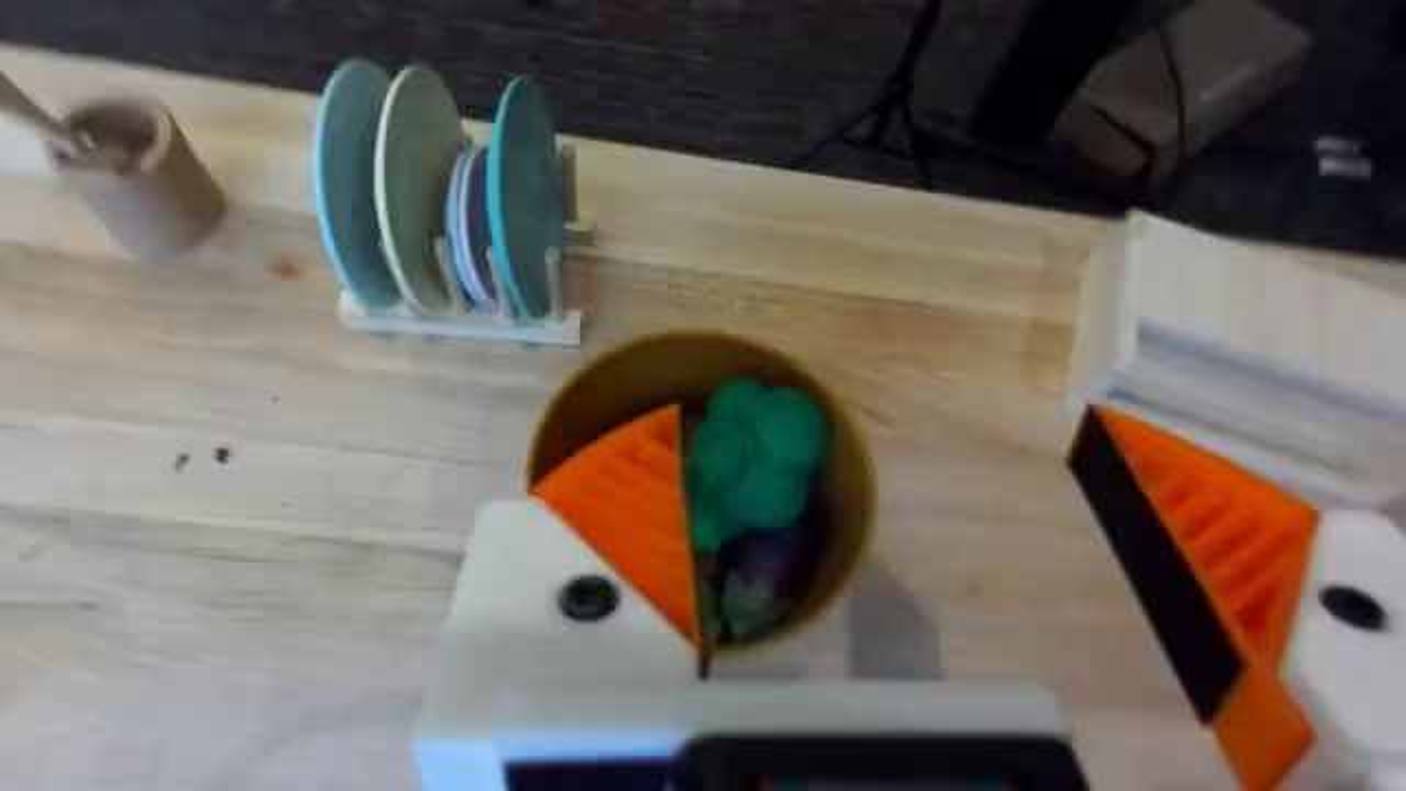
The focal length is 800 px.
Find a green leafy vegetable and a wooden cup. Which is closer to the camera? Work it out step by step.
Green leafy vegetable: pixel (759, 451), depth ≈ 32.3 cm
Wooden cup: pixel (143, 176), depth ≈ 39.6 cm
Comparison: 32.3 < 39.6
Answer: green leafy vegetable
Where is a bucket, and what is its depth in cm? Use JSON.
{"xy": [589, 400], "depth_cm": 34.3}
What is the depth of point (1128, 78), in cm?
177.8
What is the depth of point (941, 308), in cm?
48.2
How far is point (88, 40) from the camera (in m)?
1.598
